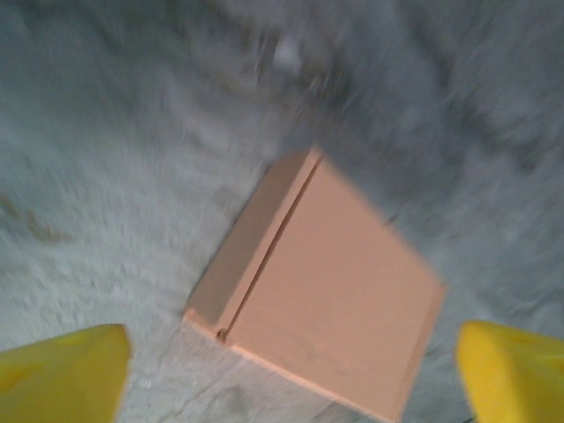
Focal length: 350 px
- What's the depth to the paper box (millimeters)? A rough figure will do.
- 177 mm.
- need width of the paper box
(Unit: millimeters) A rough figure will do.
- 104 mm.
